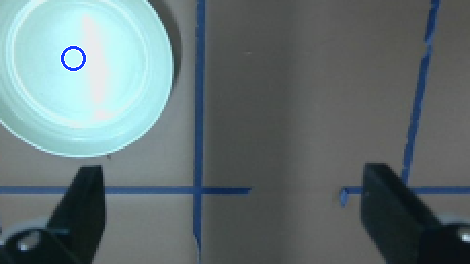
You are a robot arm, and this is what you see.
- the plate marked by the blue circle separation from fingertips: 33 cm
